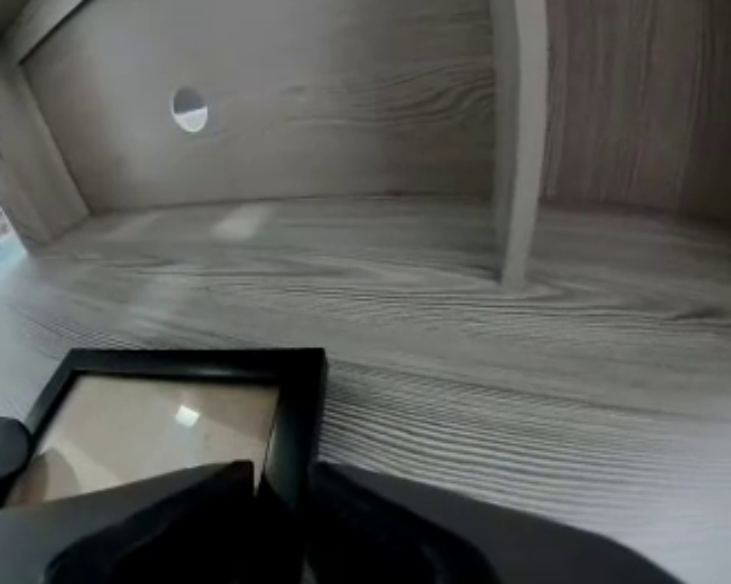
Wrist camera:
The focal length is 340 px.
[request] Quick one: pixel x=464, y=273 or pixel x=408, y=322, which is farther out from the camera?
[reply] That's pixel x=464, y=273.
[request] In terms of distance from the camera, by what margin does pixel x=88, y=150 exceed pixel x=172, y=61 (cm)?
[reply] Pixel x=88, y=150 is 9.5 cm farther back.
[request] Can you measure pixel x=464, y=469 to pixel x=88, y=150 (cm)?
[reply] Roughly 57.3 cm.
